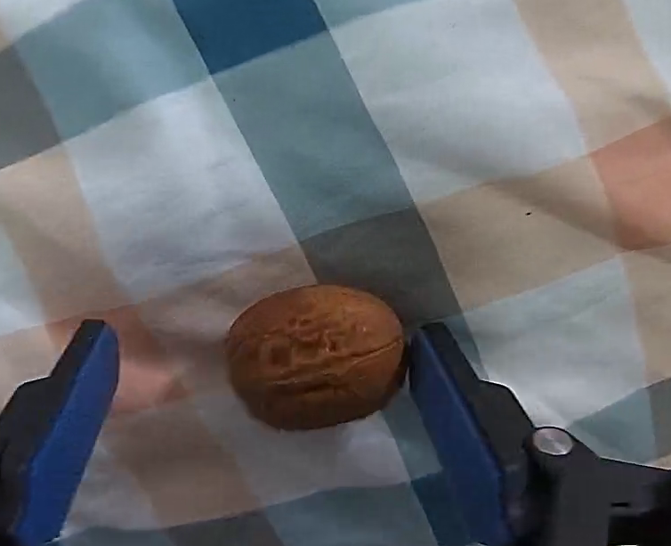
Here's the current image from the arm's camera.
Operator: How much distance separates the camera from the brown walnut near [313, 356] in mm? No need to be exact. Reply in plain English.
Robot: From where the picture was taken, the brown walnut near [313, 356] is about 113 millimeters away.
Operator: Please report the distance between the lens and pixel [553, 91]. (in mm) No need to be exact. Reply in plain English.
Robot: The distance between the lens and pixel [553, 91] is 117 millimeters.
Operator: What's the camera depth reading for pixel [273, 242] in mm? No need to be exact. Reply in plain English.
Robot: Relative to the camera, pixel [273, 242] sits at a depth of 127 millimeters.
Operator: what is distance between the checked bedcover near [356, 12] and the brown walnut near [313, 356]
(in mm) No need to be exact. Reply in plain English.
Robot: The real-world distance between the checked bedcover near [356, 12] and the brown walnut near [313, 356] is approximately 75 millimeters.
Operator: How far into the scene is pixel [383, 304], counting from the camera in mm? No need to be exact. Reply in plain English.
Robot: The distance between the lens and pixel [383, 304] is 121 millimeters.
Operator: Give me the depth of the checked bedcover near [356, 12]. (in mm) No need to be exact. Reply in plain English.
Robot: The checked bedcover near [356, 12] appears at a camera distance of 113 millimeters.
